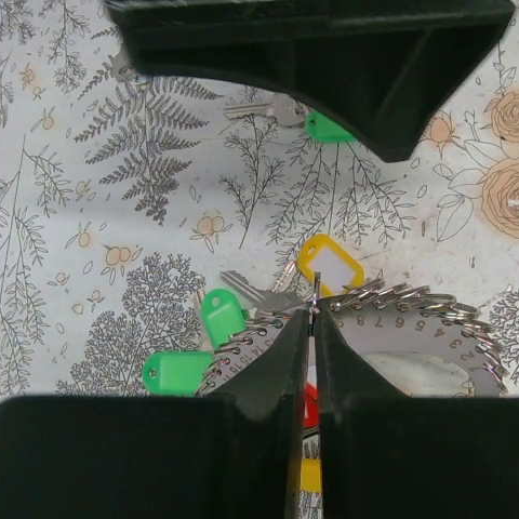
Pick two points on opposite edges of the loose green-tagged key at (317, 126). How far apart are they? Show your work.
Physical size: about 2.5 cm
Opposite edges: (304, 118), (342, 142)
Apparent size = sqrt((342 - 304)^2 + (142 - 118)^2) = 45 px
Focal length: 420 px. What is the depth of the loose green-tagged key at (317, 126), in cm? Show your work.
Distance = focal length * physical size / apparent size = 420 * 2.5 / 45 = 23.3 cm
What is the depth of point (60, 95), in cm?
27.3
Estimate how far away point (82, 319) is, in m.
0.24
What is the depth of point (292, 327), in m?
0.12
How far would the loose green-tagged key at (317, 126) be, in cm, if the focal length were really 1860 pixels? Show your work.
Distance = focal length * physical size / apparent size = 1860 * 2.5 / 45 = 103.3 cm
